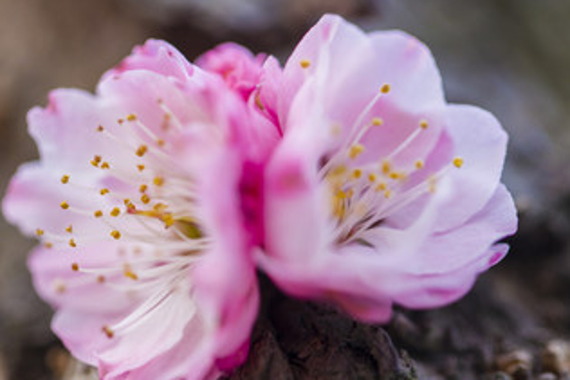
Prompt: What is the true length of the blossom cluster, not its size in pixels?
Response: around 1.7 inches

